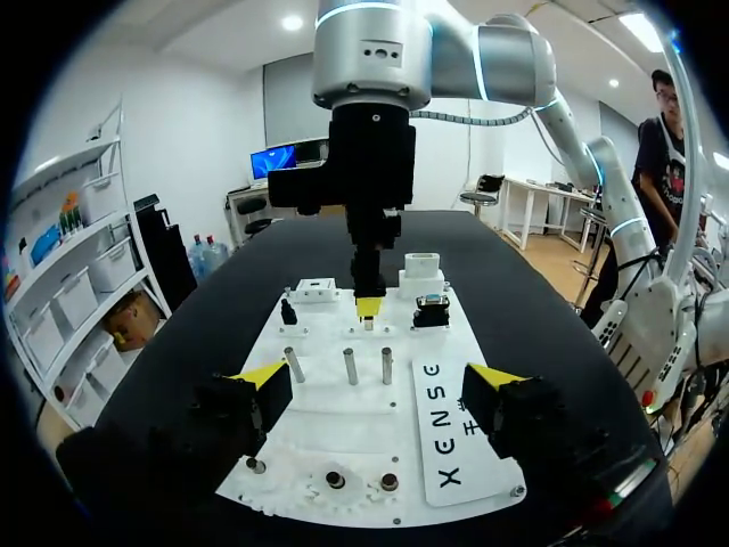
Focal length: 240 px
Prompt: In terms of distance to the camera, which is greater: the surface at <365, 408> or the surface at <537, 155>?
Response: The surface at <537, 155>

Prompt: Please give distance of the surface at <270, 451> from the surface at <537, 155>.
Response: 3257mm

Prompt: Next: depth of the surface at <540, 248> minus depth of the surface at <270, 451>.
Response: 2376mm

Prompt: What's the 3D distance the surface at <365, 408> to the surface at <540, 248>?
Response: 3165mm

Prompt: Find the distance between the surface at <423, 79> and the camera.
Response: 127mm

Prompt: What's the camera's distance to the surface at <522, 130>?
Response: 2041mm

